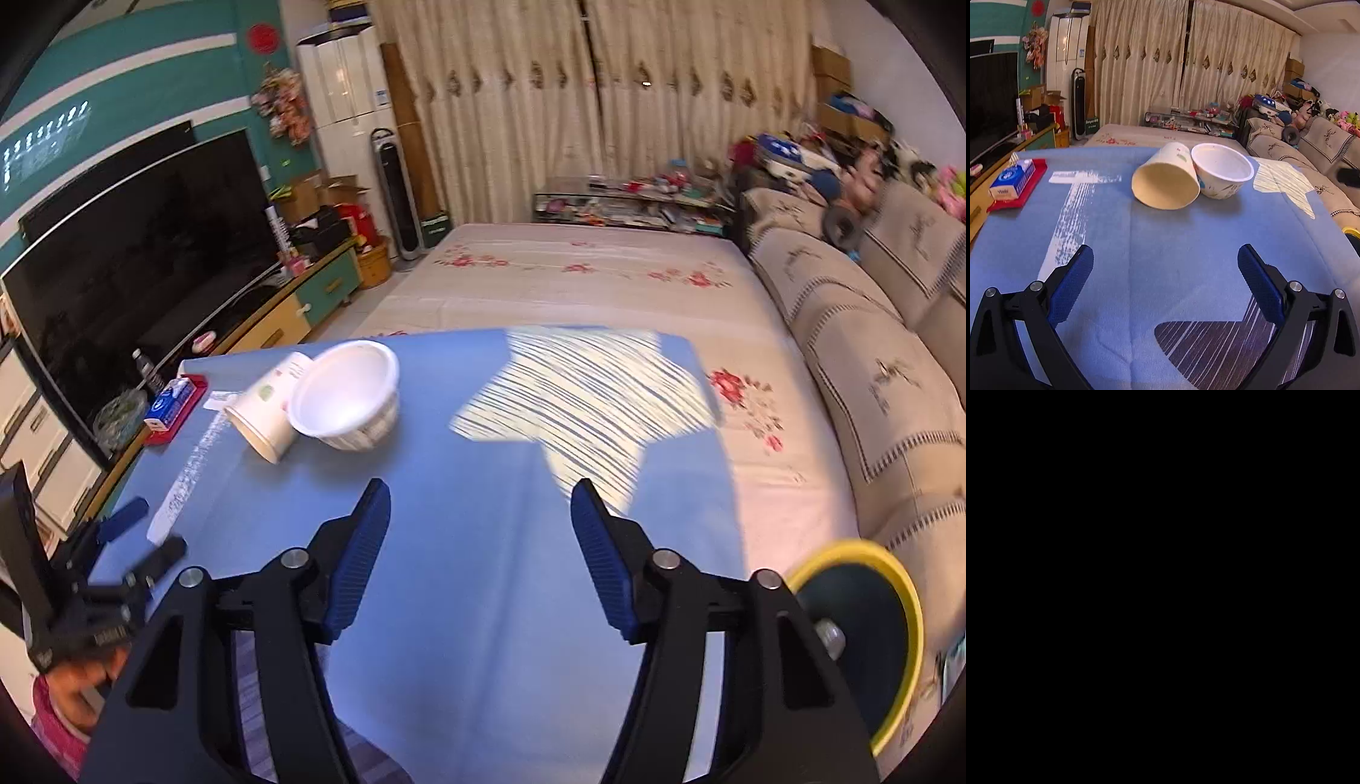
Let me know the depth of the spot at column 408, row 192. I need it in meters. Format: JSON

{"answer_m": 2.14}

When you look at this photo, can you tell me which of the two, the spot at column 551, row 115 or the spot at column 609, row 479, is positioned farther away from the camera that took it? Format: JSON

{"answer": "spot at column 551, row 115"}

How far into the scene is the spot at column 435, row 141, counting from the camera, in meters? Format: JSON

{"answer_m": 2.24}

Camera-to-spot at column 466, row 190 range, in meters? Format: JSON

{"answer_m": 2.44}

